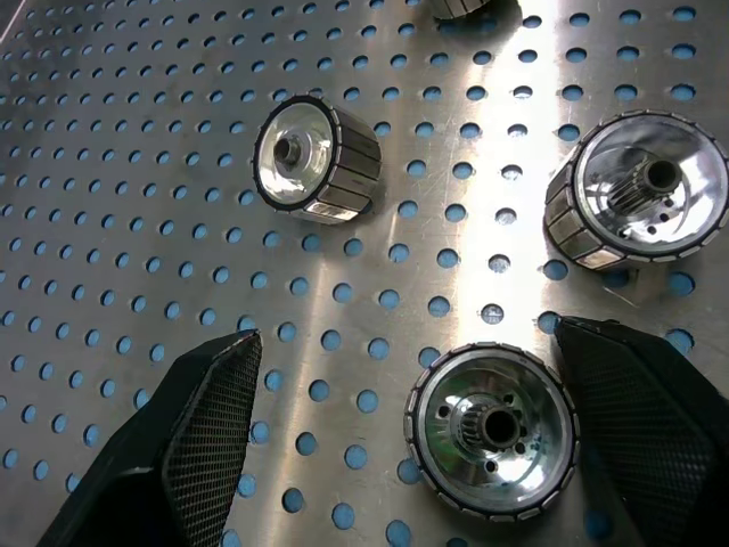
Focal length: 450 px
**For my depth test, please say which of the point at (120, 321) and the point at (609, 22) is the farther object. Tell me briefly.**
The point at (120, 321), I'd say.

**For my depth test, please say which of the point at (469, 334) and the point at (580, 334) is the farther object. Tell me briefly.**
The point at (469, 334), I'd say.

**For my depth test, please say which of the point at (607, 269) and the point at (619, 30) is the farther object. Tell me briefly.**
The point at (619, 30), I'd say.

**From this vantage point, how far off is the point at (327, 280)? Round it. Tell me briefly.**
That's 6 inches.

